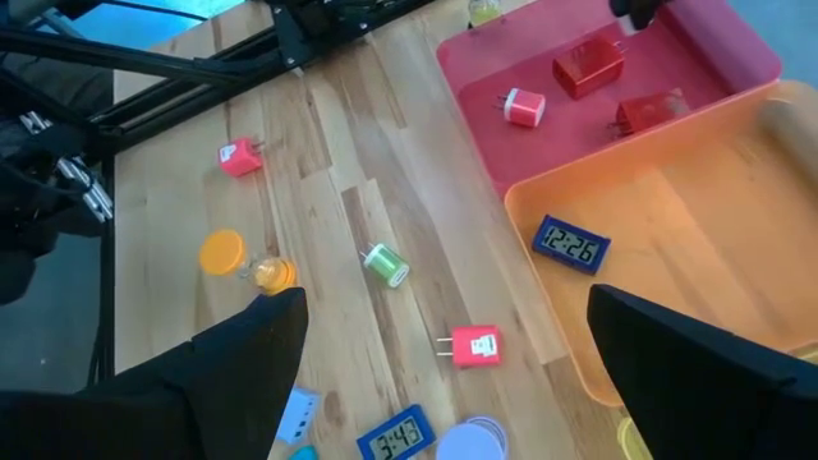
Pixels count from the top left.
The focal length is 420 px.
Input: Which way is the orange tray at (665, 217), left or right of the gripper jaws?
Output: I'm going with right.
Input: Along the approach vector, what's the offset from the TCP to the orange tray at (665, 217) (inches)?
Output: Close to 10.3 inches.
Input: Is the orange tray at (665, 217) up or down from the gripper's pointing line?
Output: Move the gripper down.
